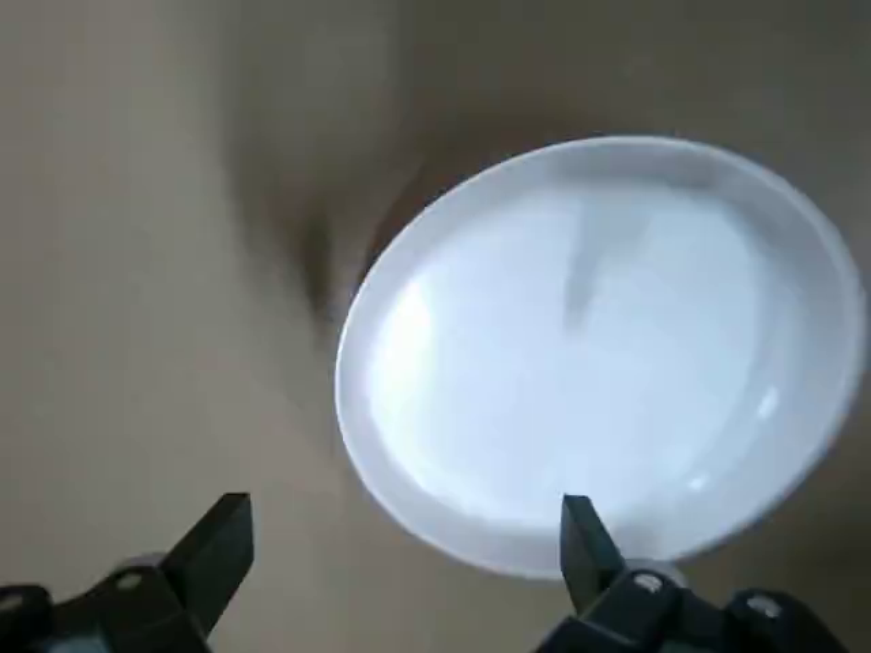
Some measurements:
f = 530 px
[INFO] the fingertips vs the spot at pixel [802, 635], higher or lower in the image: Higher.
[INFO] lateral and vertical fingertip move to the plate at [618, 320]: Right 8 cm and up 5 cm.
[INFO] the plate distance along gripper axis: 7 cm.
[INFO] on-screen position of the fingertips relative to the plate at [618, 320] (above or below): Below.
